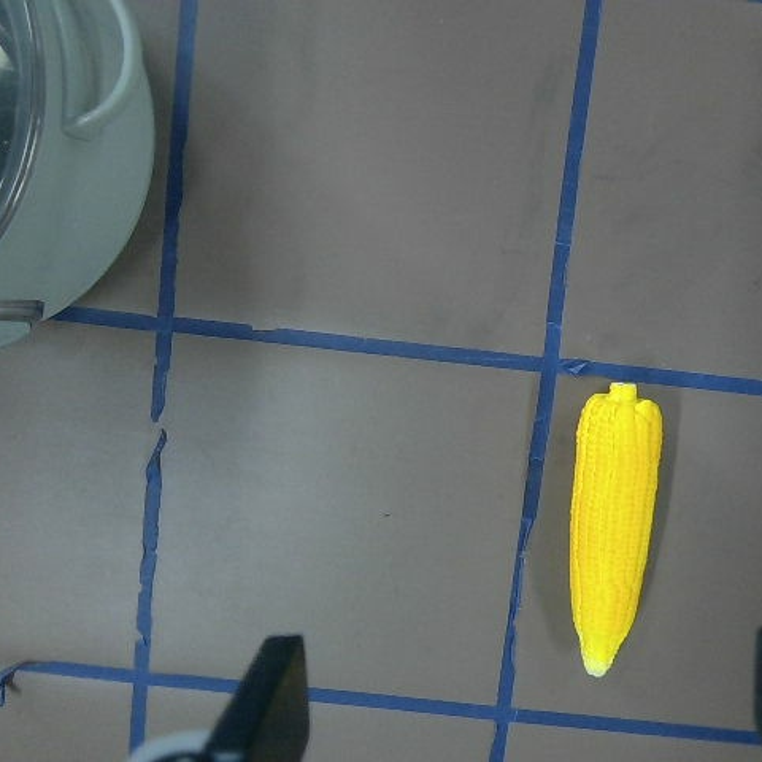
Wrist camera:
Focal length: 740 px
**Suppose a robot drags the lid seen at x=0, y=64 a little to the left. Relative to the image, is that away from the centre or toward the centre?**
Away from the centre.

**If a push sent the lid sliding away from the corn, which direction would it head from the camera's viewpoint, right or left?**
Left.

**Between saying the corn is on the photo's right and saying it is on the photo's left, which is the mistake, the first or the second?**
The second.

